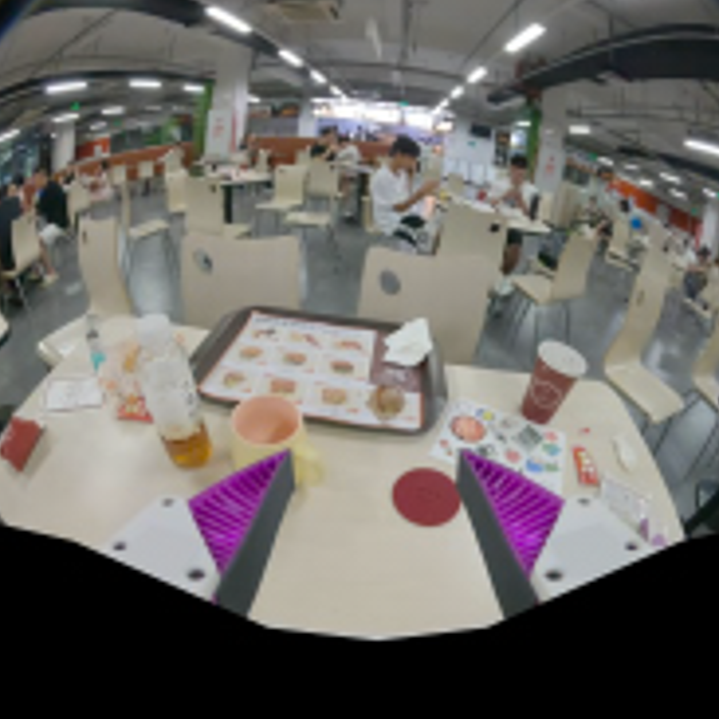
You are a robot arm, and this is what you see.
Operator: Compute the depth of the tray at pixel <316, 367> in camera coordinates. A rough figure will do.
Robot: 2 feet.
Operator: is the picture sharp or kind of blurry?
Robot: kind of blurry and low-res
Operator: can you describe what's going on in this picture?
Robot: a gripper with purple ribbed fingers is over a pale table holding a tray, a mug, a bottle and a paper cup, with people sitting at other tables in a large dining area behind it.
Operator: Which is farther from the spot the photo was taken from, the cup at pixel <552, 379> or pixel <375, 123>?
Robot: Pixel <375, 123>.
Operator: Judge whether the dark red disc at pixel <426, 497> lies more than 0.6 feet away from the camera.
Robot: Yes.
